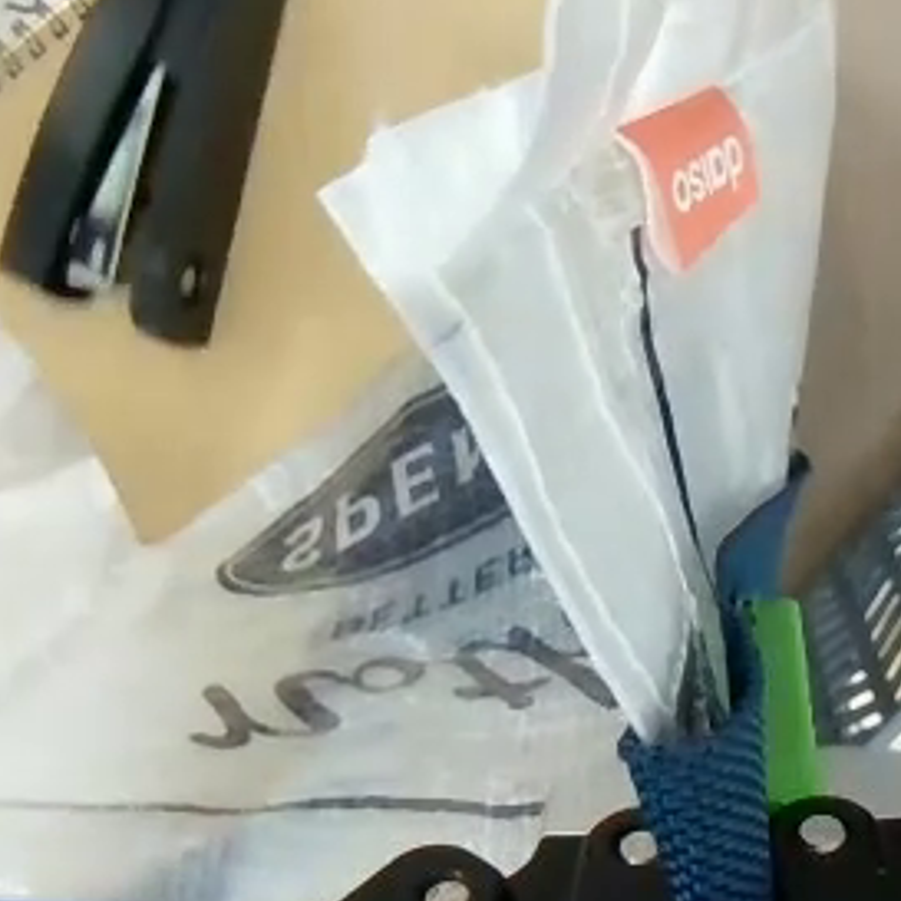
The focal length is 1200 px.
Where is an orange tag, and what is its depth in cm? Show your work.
Pixel: (694, 150)
Edges: (675, 102), (716, 241)
Size in the image = √((716 − 675)² + (241 − 102)²) = 145 px
Actual size ≈ 1.6 cm
Distance = focal length × actual size / size in the image = 1200 × 1.6 / 145 = 13.2 cm
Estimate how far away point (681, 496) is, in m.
0.12
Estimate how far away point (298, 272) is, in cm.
27.1
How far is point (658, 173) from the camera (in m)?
0.12
